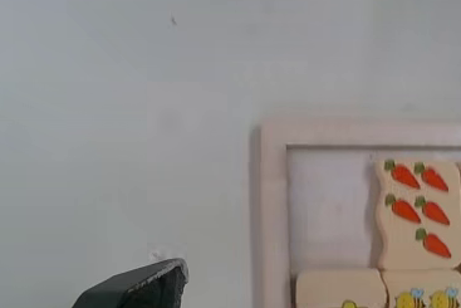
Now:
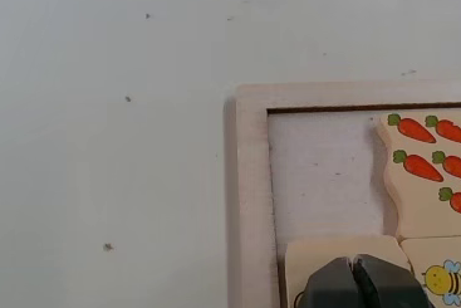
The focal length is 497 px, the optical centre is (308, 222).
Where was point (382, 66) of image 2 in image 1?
[385, 101]
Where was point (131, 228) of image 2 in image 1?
[179, 247]
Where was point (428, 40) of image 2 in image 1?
[427, 76]
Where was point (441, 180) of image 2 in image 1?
[419, 222]
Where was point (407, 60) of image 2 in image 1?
[407, 97]
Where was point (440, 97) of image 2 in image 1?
[429, 140]
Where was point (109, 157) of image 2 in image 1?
[157, 183]
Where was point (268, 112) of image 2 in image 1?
[287, 148]
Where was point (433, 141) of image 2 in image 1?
[418, 187]
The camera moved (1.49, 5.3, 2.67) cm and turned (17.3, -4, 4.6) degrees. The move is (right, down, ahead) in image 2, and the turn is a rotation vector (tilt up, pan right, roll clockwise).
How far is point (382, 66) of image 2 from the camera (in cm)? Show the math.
Match in image 1: (385, 101)
Lens distortion: small
Without the rotation = (385, 101) rotated by (-17.3, 4, -4.6) degrees = (415, 246)
Parallax in y = 246 - 66 = 180 px
Pixels from centre = 246 - 222 = 24 px
Depth = (focal length * move down - pixels from centre * move ahead) / parallax = (497 * 5.3 - 24 * 2.67) / 180 = (2634.1 - 64.08) / 180 = 2570.02 / 180 = 14.3 cm
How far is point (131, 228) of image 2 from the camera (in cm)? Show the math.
Match in image 1: (179, 247)
Lens distortion: small
Without the rotation = (179, 247) rotated by (-17.3, 4, -4.6) degrees = (217, 413)
Parallax in y = 413 - 228 = 185 px
Pixels from centre = 413 - 222 = 191 px
Depth = (focal length * move down - pixels from centre * move ahead) / parallax = (497 * 5.3 - 191 * 2.67) / 185 = (2634.1 - 509.97) / 185 = 2124.13 / 185 = 11.5 cm
